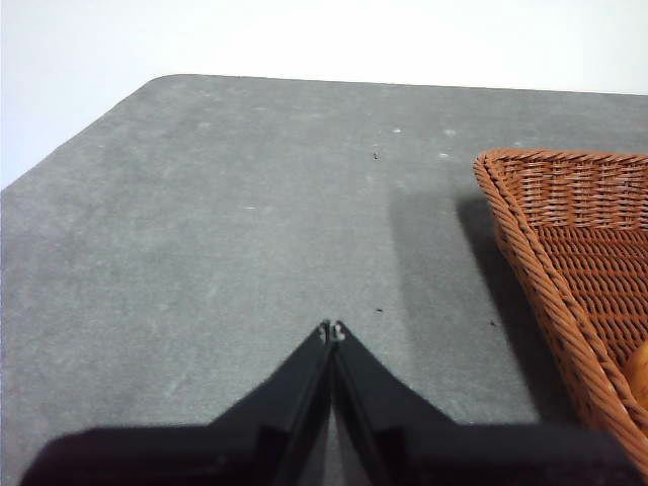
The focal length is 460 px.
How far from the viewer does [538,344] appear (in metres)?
0.28

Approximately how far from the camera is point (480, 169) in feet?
1.11

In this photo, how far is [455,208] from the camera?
16.25 inches

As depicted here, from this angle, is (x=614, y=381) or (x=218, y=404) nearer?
(x=614, y=381)

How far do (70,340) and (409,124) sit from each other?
44.8 cm

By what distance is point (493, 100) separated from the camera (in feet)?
2.17

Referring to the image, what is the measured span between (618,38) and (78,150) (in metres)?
0.74

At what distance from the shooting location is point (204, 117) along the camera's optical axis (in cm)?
57.5

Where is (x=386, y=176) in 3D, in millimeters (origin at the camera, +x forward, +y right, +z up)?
(457, 55, 67)

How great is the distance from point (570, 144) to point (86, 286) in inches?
20.43

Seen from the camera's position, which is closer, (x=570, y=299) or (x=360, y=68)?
(x=570, y=299)

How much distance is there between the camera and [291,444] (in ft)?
0.24

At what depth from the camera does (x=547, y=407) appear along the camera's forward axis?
0.804ft

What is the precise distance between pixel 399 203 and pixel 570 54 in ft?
1.55

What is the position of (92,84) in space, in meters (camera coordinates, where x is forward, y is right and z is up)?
(0.725, -0.375, 0.250)

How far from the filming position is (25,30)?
2.220 feet

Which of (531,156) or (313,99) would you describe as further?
(313,99)
